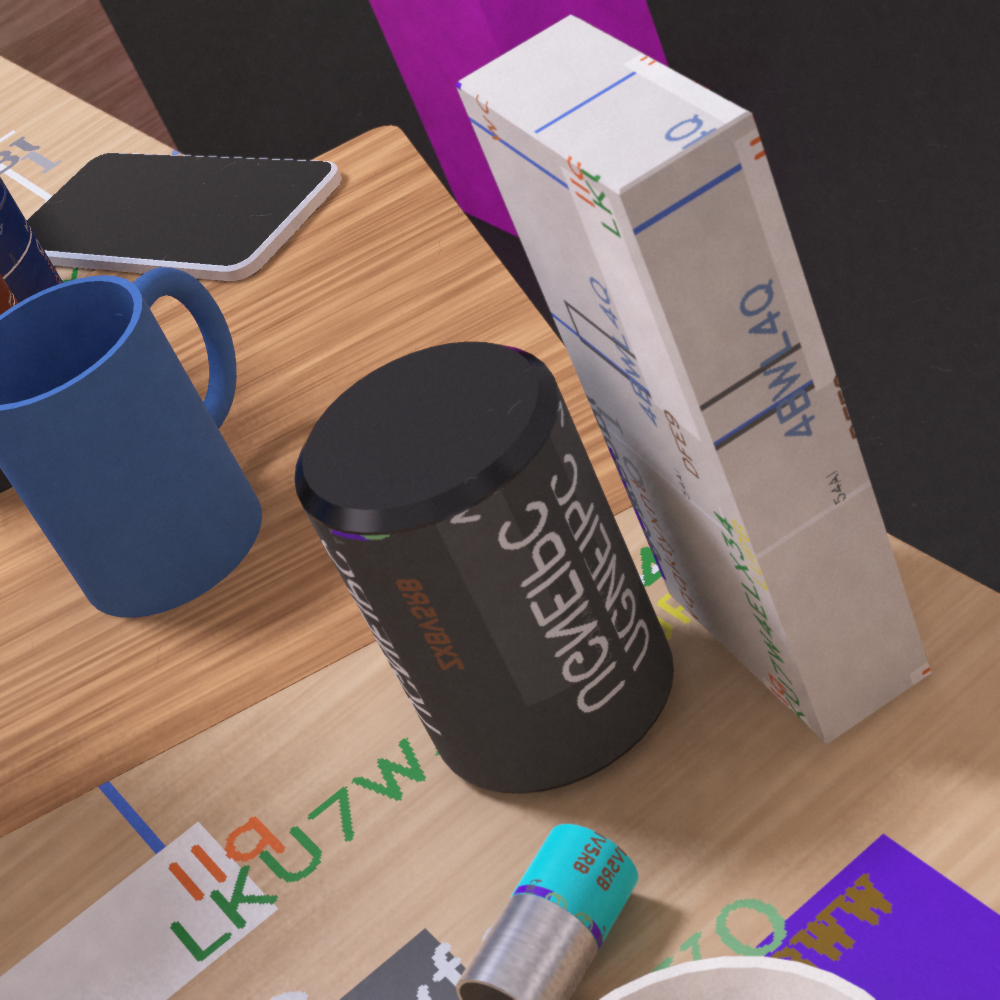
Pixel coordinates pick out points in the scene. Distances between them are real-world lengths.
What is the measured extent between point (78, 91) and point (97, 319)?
6.449 ft

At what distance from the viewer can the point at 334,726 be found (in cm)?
62.4

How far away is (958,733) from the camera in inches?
21.10

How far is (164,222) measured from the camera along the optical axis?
897 millimetres

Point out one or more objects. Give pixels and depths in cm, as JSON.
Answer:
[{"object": "phone", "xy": [181, 213], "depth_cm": 89.8}, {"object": "mug", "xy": [124, 440], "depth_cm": 65.8}]

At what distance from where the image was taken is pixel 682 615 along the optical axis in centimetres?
60.7

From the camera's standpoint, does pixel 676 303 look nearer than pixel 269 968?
Yes

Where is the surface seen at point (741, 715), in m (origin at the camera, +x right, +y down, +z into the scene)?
(0.067, 0.060, 0.568)

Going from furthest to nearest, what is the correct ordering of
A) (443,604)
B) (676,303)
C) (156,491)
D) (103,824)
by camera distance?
1. (156,491)
2. (103,824)
3. (443,604)
4. (676,303)

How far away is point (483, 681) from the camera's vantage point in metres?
0.540

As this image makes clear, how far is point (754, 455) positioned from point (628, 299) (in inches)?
1.94

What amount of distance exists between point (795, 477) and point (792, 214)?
196.7 centimetres

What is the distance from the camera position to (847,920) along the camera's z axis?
50.4cm

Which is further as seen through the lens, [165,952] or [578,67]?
[165,952]

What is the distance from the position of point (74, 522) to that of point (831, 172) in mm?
1905

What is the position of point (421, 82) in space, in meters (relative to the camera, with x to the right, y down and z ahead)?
(-0.097, -0.518, 2.533)

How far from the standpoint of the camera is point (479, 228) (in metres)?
2.650

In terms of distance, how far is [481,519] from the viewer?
50.8 cm
